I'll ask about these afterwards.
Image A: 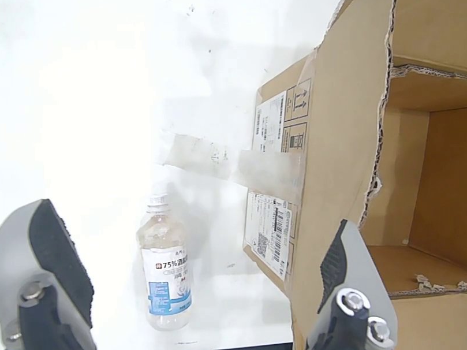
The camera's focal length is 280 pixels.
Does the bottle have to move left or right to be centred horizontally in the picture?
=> right
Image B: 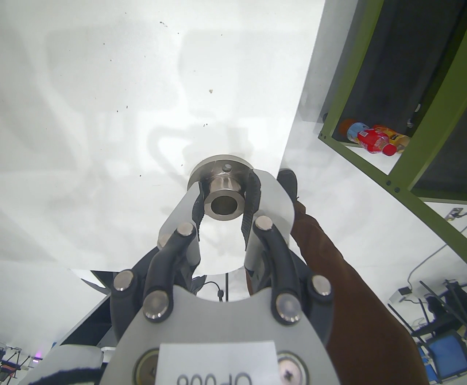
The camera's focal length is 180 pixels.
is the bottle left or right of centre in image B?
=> right
